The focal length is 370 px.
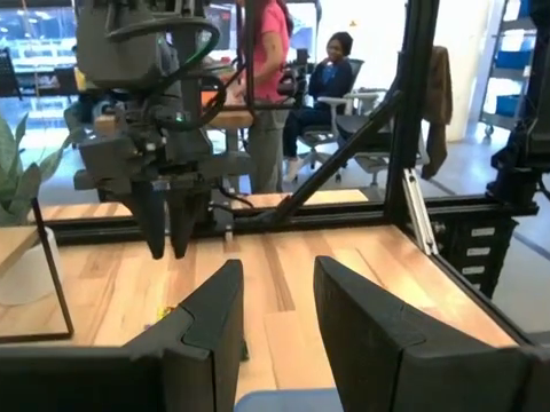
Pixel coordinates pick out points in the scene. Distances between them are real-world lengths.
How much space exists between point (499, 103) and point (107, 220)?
4323mm

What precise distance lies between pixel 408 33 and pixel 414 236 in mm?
328

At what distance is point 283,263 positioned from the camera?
0.57 m

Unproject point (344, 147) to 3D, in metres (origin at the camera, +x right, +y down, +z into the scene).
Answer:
(0.113, -0.098, 0.631)

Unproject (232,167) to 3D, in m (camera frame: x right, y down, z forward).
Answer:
(-0.039, -0.034, 0.331)

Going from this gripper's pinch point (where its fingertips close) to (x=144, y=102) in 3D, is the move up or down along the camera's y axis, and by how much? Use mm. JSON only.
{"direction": "up", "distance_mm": 110}

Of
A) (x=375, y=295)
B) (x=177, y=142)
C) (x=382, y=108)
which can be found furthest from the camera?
(x=382, y=108)

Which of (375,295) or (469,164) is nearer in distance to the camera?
(375,295)

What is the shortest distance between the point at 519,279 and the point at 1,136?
7.369 feet

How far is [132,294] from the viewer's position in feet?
1.62

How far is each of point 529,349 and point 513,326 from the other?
505 millimetres

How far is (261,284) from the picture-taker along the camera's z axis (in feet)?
1.72

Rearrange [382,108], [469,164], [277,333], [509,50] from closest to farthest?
[277,333] < [382,108] < [469,164] < [509,50]

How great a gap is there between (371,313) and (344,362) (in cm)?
1.8

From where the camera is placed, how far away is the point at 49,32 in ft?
10.05

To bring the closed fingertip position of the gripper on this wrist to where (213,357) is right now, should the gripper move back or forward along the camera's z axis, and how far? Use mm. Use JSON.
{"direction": "back", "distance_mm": 52}

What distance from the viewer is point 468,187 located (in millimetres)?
2902

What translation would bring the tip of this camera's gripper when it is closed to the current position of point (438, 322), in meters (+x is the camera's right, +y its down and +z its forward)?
(0.029, 0.001, -0.040)

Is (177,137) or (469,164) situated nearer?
(177,137)

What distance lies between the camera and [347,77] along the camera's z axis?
3.05 metres

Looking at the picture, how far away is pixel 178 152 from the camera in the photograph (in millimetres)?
332

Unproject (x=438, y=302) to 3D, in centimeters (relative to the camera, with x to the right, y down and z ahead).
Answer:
(21.0, 12.5, 49.7)

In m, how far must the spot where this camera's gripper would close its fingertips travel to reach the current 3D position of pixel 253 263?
0.47

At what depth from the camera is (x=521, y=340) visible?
1.426ft

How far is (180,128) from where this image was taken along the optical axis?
0.33m

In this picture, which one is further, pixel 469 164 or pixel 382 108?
pixel 469 164

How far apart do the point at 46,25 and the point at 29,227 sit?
3570 mm
